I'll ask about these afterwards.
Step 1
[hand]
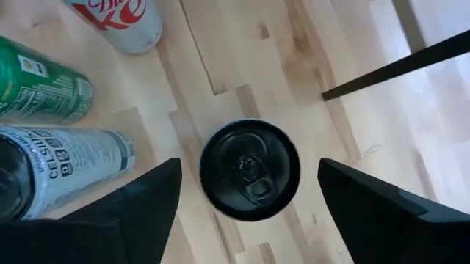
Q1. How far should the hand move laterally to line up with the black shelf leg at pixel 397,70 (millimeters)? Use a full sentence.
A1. The off-center distance of the black shelf leg at pixel 397,70 from the gripper centerline is 105 mm to the right.

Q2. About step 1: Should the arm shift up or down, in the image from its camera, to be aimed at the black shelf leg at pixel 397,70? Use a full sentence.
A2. Per the wrist feed, pointing the jaws at the black shelf leg at pixel 397,70 needs a move up.

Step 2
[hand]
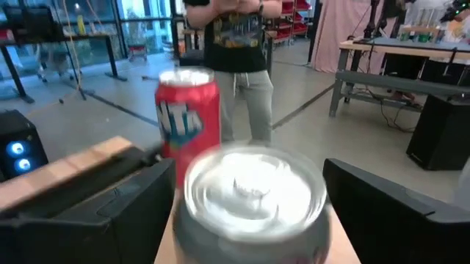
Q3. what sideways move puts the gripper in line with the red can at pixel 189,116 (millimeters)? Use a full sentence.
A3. The left/right displacement of the red can at pixel 189,116 relative to the tool tip is 51 mm to the left.

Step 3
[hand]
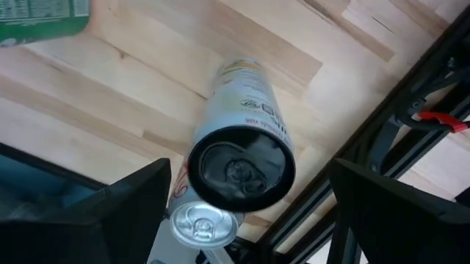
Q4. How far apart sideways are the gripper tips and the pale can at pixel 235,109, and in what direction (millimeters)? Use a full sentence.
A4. Centering the tool tip on the pale can at pixel 235,109 calls for a sideways translation of 10 mm to the left.

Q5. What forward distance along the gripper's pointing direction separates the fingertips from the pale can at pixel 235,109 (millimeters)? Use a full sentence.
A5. The forward distance from the fingertips along the gripper's axis to the pale can at pixel 235,109 is 23 mm.

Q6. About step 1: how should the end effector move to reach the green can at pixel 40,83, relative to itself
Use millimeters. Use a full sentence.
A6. The arm brings its fingertips to the green can at pixel 40,83 by translating the gripper 160 mm to the left, 25 mm up and 88 mm forward.

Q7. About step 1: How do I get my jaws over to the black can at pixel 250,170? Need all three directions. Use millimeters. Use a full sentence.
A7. For the jaws to reach the black can at pixel 250,170, they need to travel 2 mm to the left, 8 mm down and 13 mm forward.

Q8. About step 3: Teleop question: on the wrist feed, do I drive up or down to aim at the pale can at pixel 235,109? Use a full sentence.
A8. For pointing at the pale can at pixel 235,109, the required shift in the wrist image is up.

